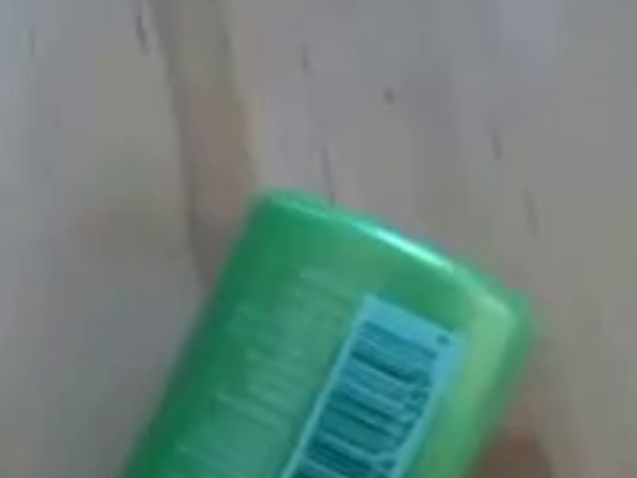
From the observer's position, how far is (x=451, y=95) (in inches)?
5.84

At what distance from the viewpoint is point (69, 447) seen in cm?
14.0

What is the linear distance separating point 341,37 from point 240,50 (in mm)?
14

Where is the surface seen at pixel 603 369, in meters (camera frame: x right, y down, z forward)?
(0.037, 0.018, 0.142)

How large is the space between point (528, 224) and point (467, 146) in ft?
0.04

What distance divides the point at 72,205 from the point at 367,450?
0.06 m

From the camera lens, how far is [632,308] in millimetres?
143

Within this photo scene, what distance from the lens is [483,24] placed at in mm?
150

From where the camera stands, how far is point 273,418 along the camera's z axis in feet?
0.38

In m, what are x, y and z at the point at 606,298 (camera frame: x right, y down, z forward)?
(0.038, 0.008, 0.143)

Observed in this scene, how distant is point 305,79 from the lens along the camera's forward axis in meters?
0.15

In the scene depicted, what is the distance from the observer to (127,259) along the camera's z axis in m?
0.14

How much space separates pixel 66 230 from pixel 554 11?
7.3 cm

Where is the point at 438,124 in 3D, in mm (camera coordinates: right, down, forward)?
(16, -15, 148)

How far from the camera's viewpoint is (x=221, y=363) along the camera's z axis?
0.12 meters

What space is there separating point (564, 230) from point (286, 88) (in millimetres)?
42

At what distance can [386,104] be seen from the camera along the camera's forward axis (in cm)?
14.8

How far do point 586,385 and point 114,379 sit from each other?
0.06 metres
